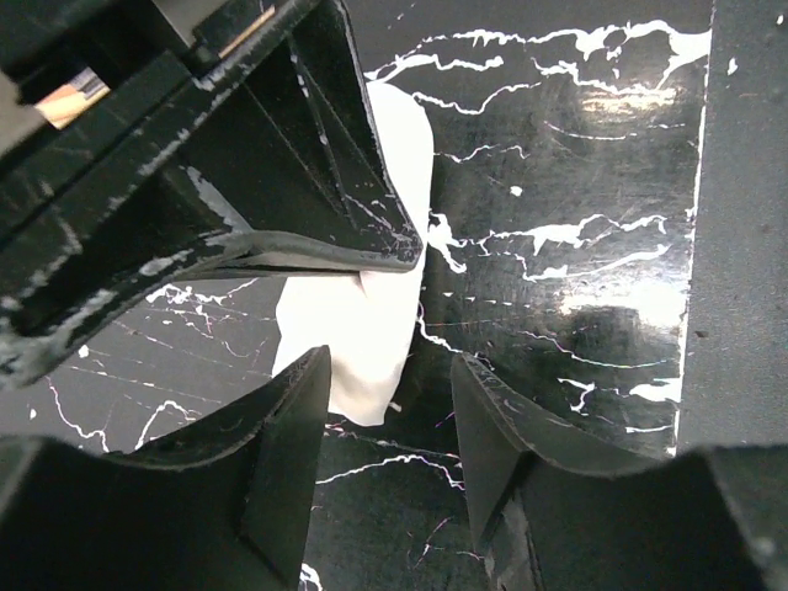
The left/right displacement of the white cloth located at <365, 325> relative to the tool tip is 0.9 centimetres left.
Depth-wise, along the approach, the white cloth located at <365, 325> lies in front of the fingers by 2.1 centimetres.
